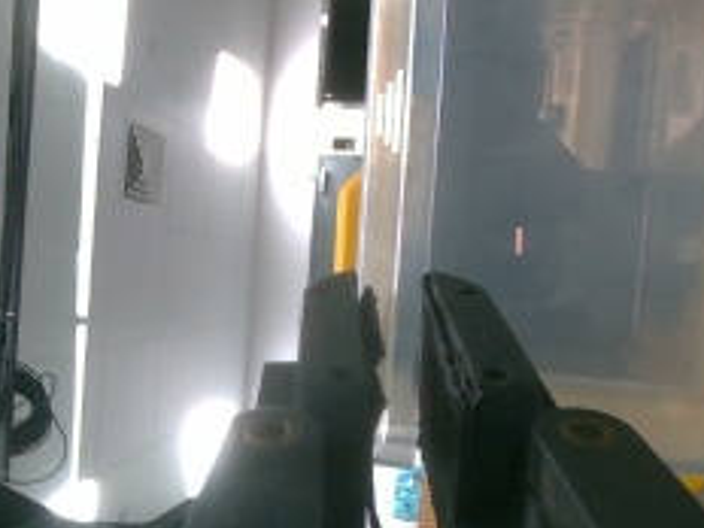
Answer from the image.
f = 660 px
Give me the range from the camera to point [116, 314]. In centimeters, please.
313.7

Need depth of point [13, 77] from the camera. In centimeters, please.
165.1

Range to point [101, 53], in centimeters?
307.1

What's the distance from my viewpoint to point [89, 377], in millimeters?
2944

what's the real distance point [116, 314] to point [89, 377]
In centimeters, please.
34.4

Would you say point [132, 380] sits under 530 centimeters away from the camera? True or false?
true

